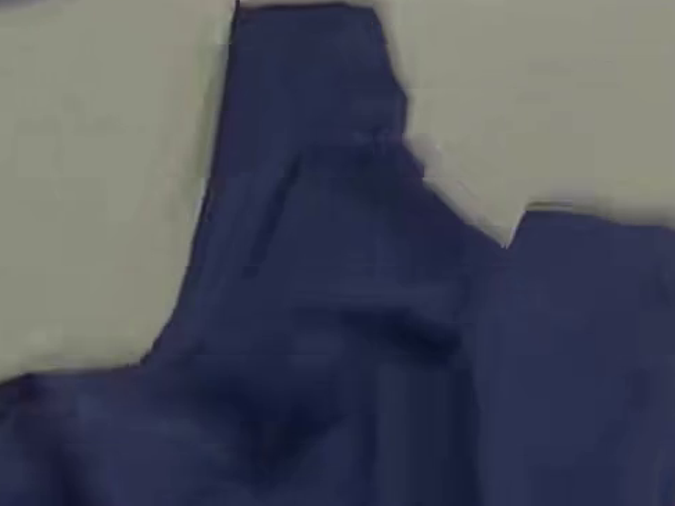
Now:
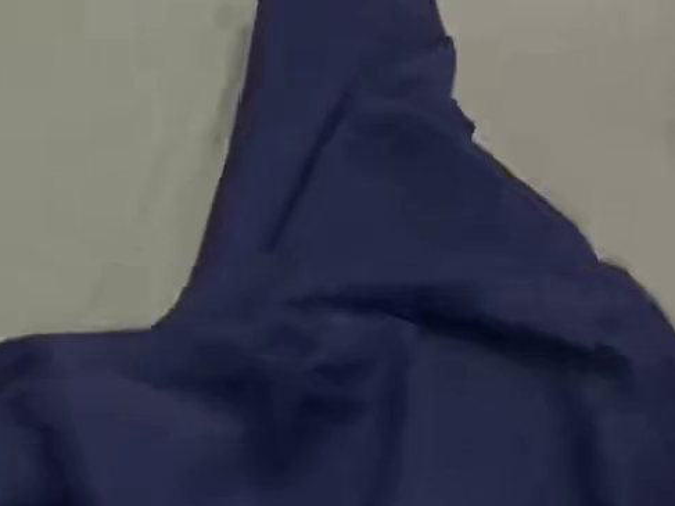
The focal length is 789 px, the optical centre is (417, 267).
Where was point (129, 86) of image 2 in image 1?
[104, 135]
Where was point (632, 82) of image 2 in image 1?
[583, 117]
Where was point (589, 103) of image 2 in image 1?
[543, 138]
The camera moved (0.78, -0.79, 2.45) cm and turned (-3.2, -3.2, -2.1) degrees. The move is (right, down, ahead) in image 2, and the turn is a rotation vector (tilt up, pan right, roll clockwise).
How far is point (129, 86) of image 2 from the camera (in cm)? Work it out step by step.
Same point in image 1: (104, 135)
Lens distortion: too large to triangulate
Depth by eye ~ 50.4 cm
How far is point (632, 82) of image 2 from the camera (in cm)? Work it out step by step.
Same point in image 1: (583, 117)
Lens distortion: too large to triangulate
Depth by eye ~ 44.7 cm
